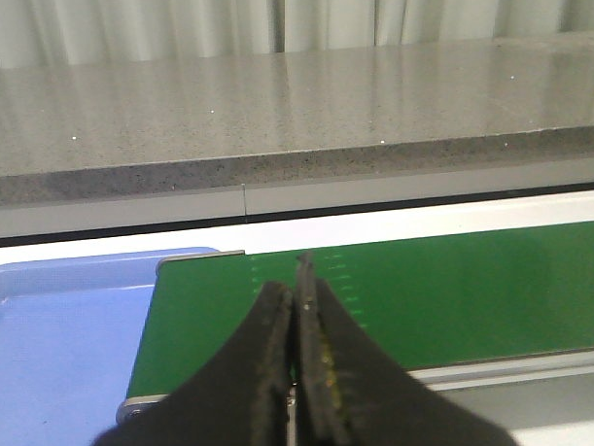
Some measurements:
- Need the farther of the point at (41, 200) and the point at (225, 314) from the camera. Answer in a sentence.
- The point at (41, 200) is farther.
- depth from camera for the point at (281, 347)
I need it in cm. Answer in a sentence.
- It's roughly 8.8cm from the lens.
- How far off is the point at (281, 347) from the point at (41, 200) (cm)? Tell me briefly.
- 57.9cm
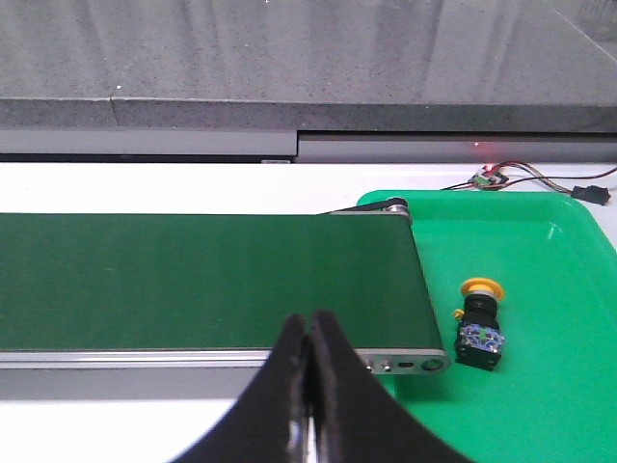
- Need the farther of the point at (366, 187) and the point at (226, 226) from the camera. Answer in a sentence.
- The point at (366, 187) is farther.
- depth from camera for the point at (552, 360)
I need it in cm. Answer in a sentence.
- It's roughly 42.2cm from the lens.
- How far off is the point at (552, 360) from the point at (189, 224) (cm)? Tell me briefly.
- 34.8cm
